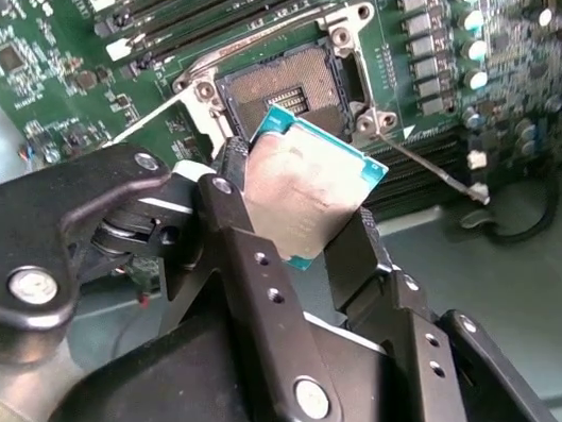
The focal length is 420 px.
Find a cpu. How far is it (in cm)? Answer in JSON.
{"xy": [308, 183], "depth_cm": 14.2}
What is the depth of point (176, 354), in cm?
6.5
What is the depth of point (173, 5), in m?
0.189
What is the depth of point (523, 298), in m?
0.191
